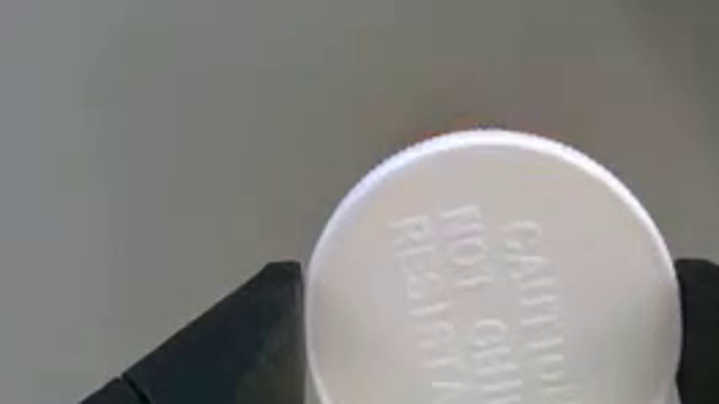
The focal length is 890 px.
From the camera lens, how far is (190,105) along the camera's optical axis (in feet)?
0.484

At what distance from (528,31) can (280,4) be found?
39mm

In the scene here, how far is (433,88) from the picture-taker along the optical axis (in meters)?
0.145

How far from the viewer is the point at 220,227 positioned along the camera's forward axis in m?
0.151

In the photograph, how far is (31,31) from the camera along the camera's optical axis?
0.147 metres

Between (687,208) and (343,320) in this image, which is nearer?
(343,320)

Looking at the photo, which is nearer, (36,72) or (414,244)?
(414,244)

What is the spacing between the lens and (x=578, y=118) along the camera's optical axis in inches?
5.63

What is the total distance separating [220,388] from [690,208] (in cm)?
9.4

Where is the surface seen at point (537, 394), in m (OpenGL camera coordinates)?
(0.020, -0.021, -0.099)

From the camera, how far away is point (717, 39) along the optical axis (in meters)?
0.139

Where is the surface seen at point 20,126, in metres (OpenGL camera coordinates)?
(-0.054, 0.012, -0.151)

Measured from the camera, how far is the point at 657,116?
0.142 metres

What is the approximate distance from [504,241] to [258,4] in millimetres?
66

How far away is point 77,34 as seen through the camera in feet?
0.482

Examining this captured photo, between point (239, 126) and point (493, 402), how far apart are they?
0.068m

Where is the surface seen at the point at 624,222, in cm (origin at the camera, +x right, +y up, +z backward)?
(2.8, -0.2, -9.6)

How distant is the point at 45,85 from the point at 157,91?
0.018 m

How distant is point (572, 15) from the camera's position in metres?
0.141

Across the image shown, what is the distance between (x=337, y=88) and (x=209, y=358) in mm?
70

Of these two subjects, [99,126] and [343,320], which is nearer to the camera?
[343,320]
